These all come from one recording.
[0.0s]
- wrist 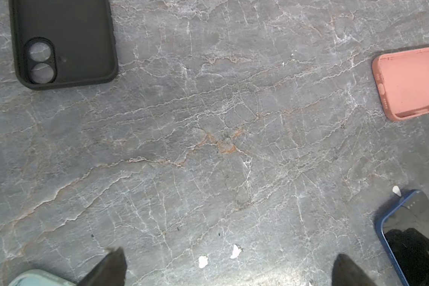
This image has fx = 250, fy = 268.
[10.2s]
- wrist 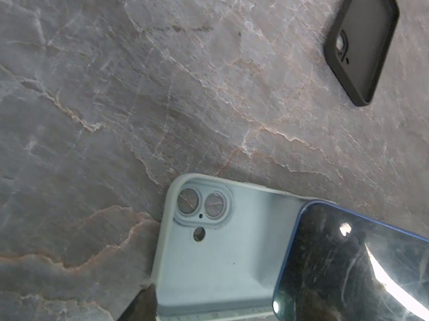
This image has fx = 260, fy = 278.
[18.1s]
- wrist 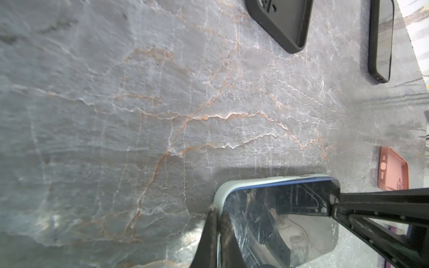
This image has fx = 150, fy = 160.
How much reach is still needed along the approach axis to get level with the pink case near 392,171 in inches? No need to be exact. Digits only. 7
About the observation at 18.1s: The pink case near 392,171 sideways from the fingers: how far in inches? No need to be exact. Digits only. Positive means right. 14
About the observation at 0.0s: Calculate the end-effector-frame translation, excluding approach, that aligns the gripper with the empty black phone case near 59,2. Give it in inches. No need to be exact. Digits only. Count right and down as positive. -6, -3
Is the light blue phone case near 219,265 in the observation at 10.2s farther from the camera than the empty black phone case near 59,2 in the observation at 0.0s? nope
